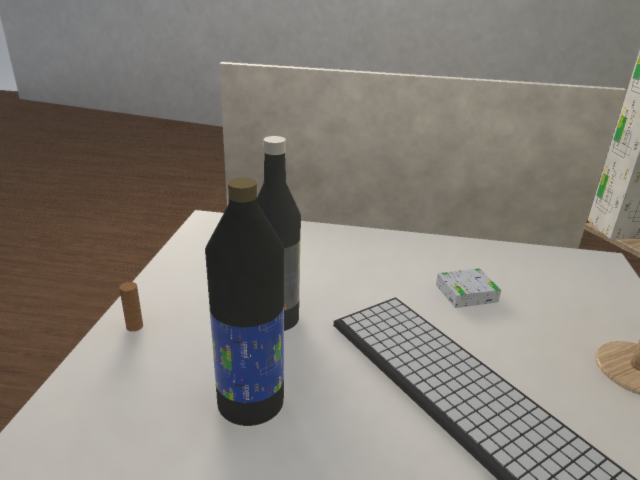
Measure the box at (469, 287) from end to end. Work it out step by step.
True size ≈ 9.5 cm
Opposite edges: (441, 291), (495, 284)
Size in the image = √((495 − 441)² + (291 − 284)²) = 54 px
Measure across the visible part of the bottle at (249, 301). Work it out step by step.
True size ≈ 8.3 cm
Opposite edges: (209, 301), (283, 301)
Size in the image = 283 − 209 = 74 px
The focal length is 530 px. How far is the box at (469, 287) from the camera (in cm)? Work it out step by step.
Distance = focal length × true size / size in the image = 530 × 9.5 / 54 = 93.2 cm
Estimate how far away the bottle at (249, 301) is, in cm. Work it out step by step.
Distance = focal length × true size / size in the image = 530 × 8.3 / 74 = 59.4 cm
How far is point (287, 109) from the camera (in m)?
1.329
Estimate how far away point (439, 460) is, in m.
0.628
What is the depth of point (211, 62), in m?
4.631
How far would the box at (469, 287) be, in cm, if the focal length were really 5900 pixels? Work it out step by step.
Distance = focal length × true size / size in the image = 5900 × 9.5 / 54 = 1038.0 cm
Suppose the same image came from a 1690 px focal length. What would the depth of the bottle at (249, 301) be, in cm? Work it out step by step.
Distance = focal length × true size / size in the image = 1690 × 8.3 / 74 = 189.6 cm
